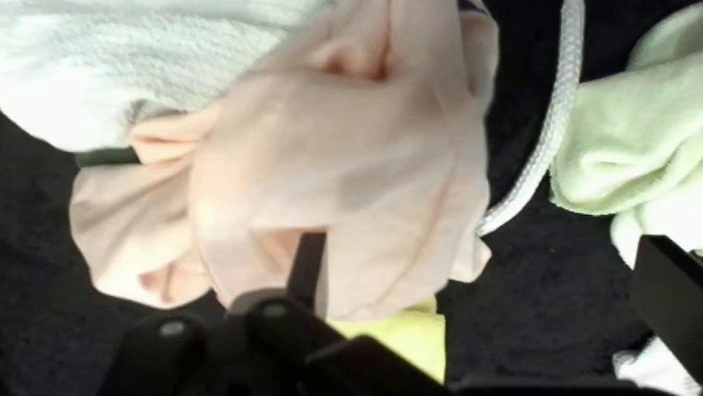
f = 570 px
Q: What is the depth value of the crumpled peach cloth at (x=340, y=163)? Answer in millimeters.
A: around 211 mm
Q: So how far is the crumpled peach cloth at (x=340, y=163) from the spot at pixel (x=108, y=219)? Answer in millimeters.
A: around 125 mm
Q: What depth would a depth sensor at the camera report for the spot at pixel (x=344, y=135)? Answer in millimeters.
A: around 211 mm
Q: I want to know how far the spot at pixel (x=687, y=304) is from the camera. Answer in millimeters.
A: around 131 mm
